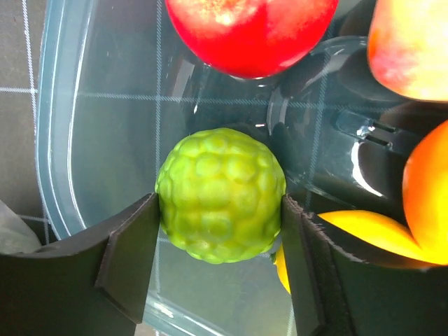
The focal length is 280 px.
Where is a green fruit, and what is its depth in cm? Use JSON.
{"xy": [221, 183], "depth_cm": 12.5}
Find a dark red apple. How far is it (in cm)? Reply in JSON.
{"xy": [249, 38], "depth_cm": 11.0}
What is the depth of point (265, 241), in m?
0.13
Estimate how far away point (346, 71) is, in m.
0.16
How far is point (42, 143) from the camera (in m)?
0.22
